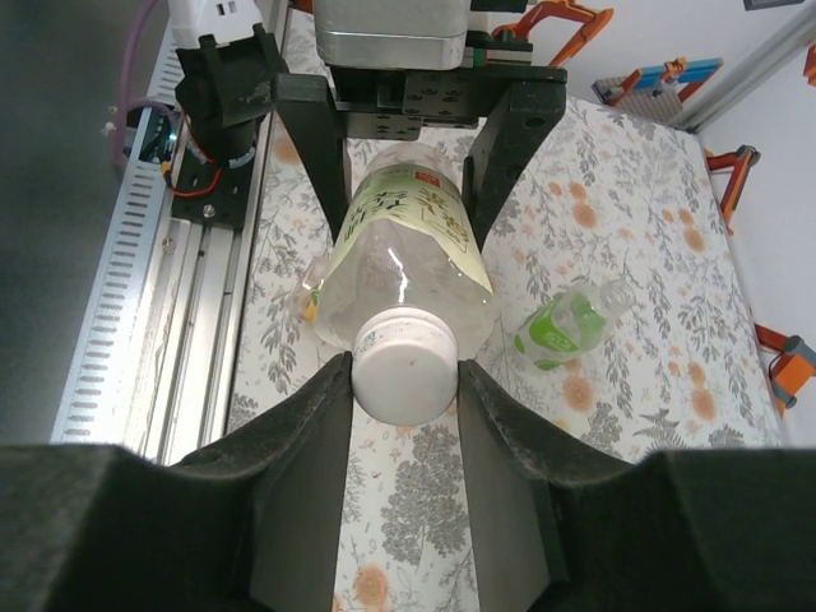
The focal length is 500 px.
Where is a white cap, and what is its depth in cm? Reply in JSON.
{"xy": [404, 365], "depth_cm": 14.1}
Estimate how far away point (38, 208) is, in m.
0.461
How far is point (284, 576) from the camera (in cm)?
7.3
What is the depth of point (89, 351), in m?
0.430
